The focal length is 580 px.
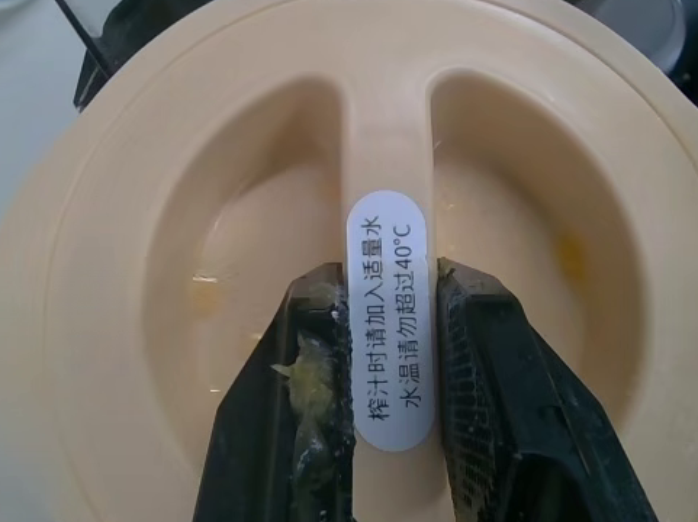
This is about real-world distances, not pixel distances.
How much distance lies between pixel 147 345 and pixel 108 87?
5.1cm

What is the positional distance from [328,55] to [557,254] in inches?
2.38

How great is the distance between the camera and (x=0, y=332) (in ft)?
0.327

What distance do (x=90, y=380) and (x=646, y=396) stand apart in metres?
0.093

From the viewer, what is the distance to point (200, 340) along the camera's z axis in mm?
113

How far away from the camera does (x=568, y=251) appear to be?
115 mm

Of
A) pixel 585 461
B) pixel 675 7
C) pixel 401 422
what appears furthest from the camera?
pixel 675 7

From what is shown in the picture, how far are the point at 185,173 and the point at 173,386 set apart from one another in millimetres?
39

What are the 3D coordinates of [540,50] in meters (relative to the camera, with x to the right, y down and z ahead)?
(0.037, -0.041, 0.110)

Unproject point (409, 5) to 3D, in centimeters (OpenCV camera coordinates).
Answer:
(1.2, -5.1, 11.2)

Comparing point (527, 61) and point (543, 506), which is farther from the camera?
point (527, 61)

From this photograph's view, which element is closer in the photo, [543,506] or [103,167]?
[543,506]

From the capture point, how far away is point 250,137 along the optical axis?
0.112 m

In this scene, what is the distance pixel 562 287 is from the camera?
0.114 meters

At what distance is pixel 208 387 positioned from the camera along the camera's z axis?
107 mm

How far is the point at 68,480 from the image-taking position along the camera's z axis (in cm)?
9.3

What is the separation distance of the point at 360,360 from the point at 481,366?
0.023m

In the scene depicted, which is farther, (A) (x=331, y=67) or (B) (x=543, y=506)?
(A) (x=331, y=67)

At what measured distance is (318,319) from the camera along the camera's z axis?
0.081 metres

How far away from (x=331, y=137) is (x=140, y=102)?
0.038 meters

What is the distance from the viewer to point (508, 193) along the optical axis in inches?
4.70

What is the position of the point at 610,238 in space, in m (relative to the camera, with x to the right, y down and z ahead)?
(0.048, -0.004, 0.106)

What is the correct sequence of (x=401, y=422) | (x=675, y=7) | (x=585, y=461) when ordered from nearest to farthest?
1. (x=585, y=461)
2. (x=401, y=422)
3. (x=675, y=7)
